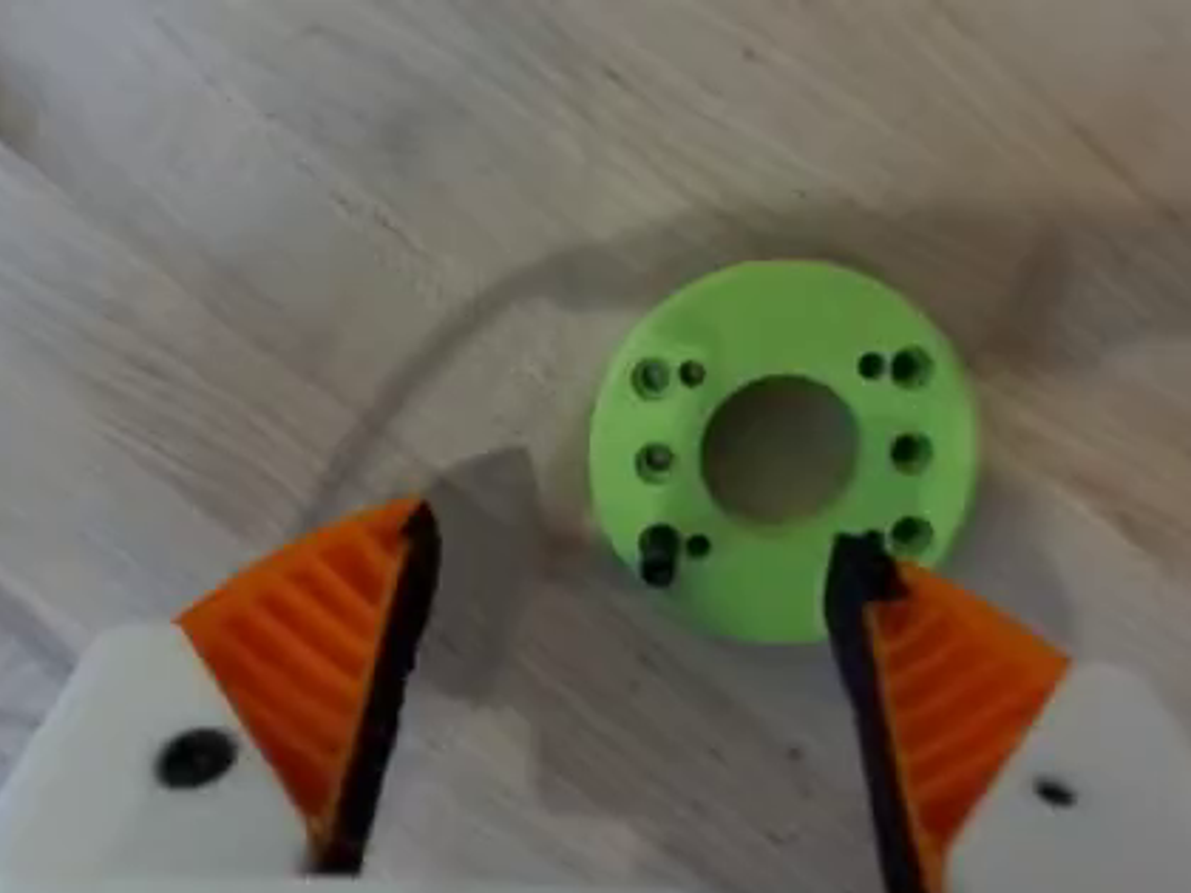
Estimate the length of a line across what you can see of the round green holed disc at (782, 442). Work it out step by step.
Actual size ≈ 8.6 cm
Endpoints: (617, 547), (943, 341)
Apparent size = √((943 - 617)² + (547 - 341)²) = 386 px
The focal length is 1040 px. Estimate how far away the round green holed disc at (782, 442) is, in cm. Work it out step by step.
Depth = focal length · actual size / apparent size = 1040 · 8.6 / 386 = 23.2 cm
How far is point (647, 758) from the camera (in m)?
0.268
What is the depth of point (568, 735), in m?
0.269
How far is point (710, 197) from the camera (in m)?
0.245
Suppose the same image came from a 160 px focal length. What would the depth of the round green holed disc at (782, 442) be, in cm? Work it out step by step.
Depth = focal length · actual size / apparent size = 160 · 8.6 / 386 = 3.6 cm
